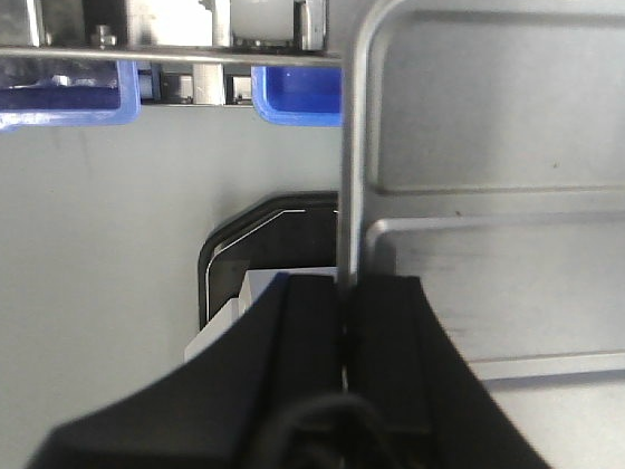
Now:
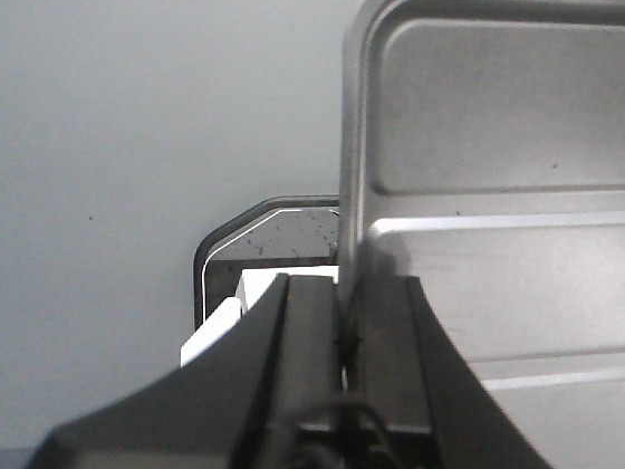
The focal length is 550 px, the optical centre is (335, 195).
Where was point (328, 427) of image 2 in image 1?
moved
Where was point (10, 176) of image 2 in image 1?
[10, 181]
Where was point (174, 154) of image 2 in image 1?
[176, 156]
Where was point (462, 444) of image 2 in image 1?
on the gripper
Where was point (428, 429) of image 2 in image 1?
on the gripper
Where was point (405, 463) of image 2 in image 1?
on the gripper
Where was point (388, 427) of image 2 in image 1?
moved
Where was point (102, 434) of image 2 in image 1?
on the gripper
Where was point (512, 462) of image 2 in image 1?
on the gripper
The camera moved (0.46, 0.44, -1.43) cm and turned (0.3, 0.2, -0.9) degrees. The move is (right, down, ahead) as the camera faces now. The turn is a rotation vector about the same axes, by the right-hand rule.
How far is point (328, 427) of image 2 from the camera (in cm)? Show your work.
In image 1: it moved, so can't triangulate
Depth by eye: about 8.5 cm
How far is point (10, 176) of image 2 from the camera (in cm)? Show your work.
In image 1: (10, 181)
Lens distortion: small
Without the rotation = (10, 181) rotated by (-0.3, -0.2, 0.9) degrees = (8, 179)
Shift in y = 179 - 176 = 3 px, too small to triangulate
Depth by eye: about 93.3 cm
